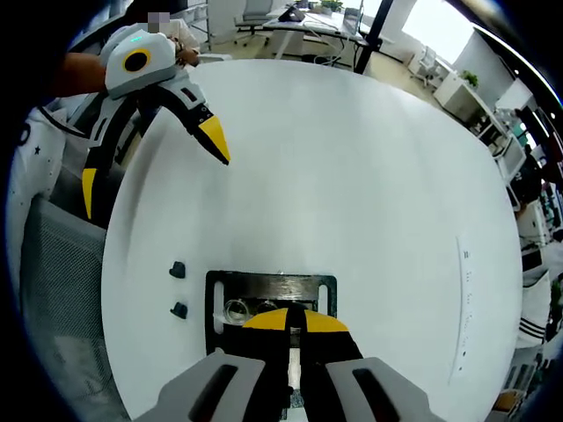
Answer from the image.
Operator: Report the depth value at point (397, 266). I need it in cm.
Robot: 20.5
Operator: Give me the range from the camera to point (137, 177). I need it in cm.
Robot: 20.3
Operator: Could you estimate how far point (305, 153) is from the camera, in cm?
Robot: 24.3
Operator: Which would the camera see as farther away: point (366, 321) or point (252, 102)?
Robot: point (252, 102)
